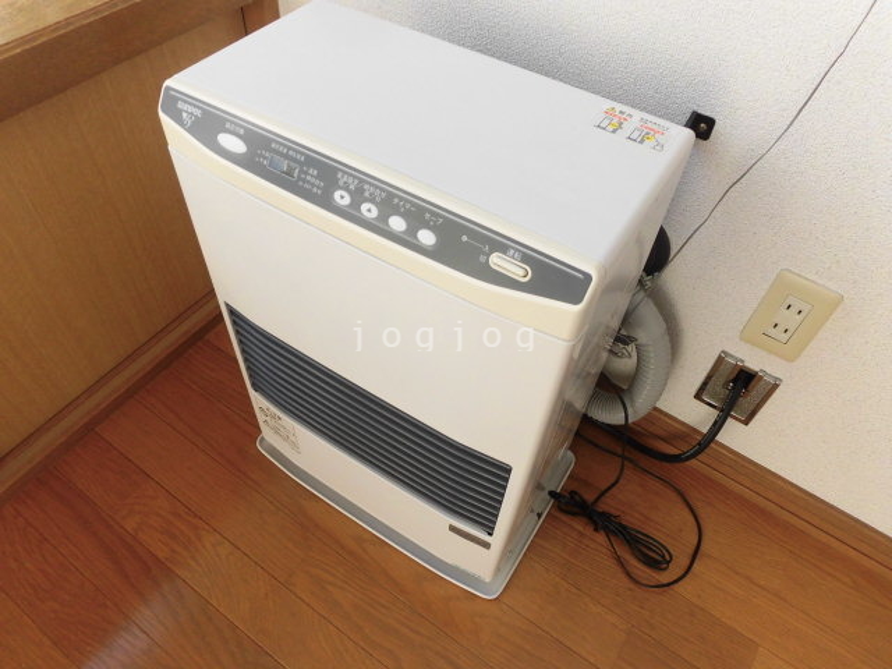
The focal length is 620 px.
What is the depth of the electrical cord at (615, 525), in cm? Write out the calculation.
Edges: (585, 440), (700, 554)
Real size ≈ 22.7 cm
Size in the image = √((700 − 585)² + (554 − 440)²) = 162 px
Depth = focal length × real size / size in the image = 620 × 22.7 / 162 = 86.9 cm
